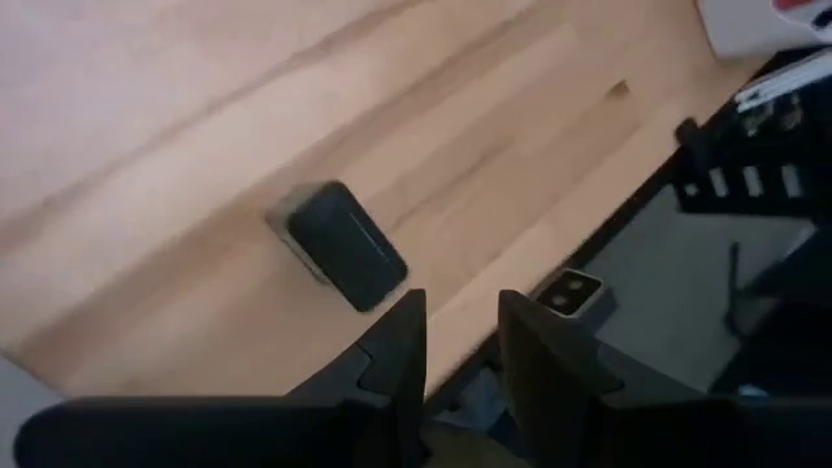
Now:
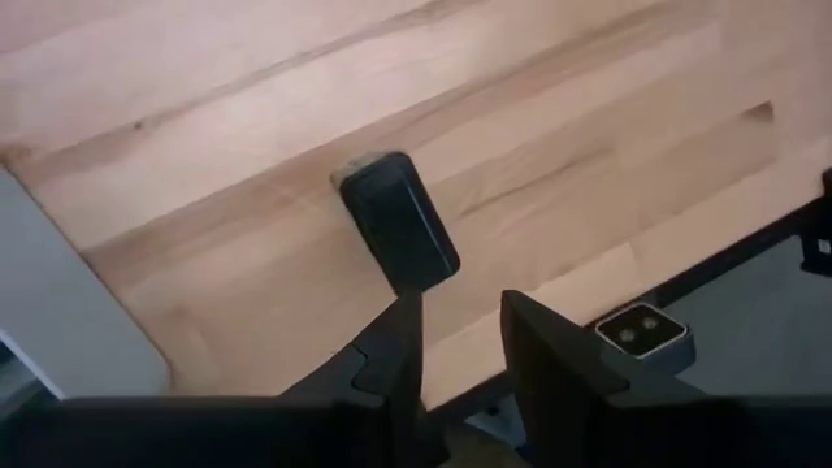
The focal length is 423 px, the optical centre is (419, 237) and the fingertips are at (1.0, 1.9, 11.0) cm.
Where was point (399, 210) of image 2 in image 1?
[346, 232]
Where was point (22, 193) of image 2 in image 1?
out of view
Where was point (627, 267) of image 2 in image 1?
[545, 240]
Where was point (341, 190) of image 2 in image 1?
[286, 225]
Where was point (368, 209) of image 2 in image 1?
[317, 238]
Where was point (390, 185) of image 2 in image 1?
[333, 211]
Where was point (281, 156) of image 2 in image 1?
[211, 205]
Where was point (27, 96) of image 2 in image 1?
out of view
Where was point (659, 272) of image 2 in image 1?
[573, 239]
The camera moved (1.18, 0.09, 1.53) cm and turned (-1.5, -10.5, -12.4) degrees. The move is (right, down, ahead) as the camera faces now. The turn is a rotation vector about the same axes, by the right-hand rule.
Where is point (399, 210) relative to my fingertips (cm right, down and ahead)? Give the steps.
Match in image 1: (346, 232)
Lens distortion: small
Without the rotation = (346, 232) rotated by (1.5, 10.5, 12.4) degrees = (428, 214)
Disparity in x = 428 − 399 = 29 px
Pixels from centre = 428 − 419 = 9 px
Depth = (focal length × move right − pixels from centre × move ahead) ÷ disparity = (423 × 1.18 − 9 × 1.53) ÷ 29 = (499.14 − 13.77) ÷ 29 = 485.37 ÷ 29 = 16.7 cm
Right of the camera = (x − centre x) × depth ÷ focal length = (399 − 419) × 16.7 ÷ 423 = -0.8 cm
Down from the camera = (y − centre y) × depth ÷ focal length = (210 − 237) × 16.7 ÷ 423 = -1.1 cm
Offset = (right, down, depth) − fingertips = (-0.8, -1.1, 16.7) − (1.0, 1.9, 11.0) = (-1.8, -3.0, 5.7) cm
If I closed now, would that point be between the fingertips? no
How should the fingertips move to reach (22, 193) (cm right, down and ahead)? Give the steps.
Match in image 1: out of view, so can't triangulate
Depth ≈ 19.5 cm
Right of the camera ≈ -18.5 cm
Down from the camera ≈ -2.1 cm
Offset = (right, down, depth) − fingertips = (-18.5, -2.1, 19.5) − (1.0, 1.9, 11.0) = (-19.5, -4.0, 8.5) cm
If I closed now, would that point be between the fingertips? no
